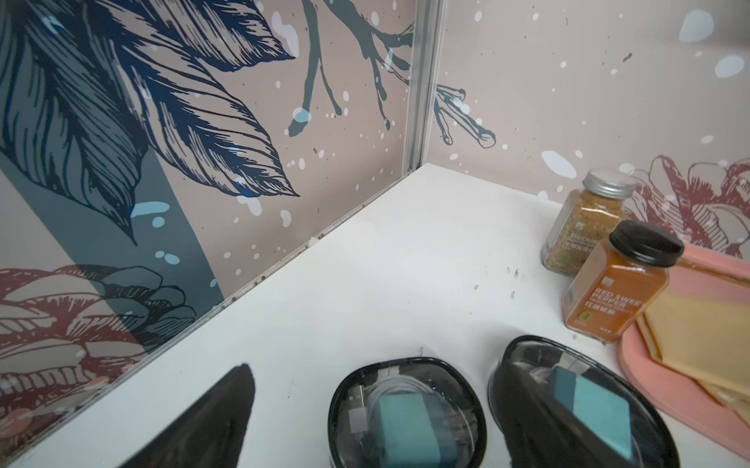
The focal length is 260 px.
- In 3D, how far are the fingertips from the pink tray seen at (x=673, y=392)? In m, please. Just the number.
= 0.287
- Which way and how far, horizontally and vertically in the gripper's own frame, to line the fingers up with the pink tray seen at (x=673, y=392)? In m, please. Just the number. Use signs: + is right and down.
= [0.248, 0.124]
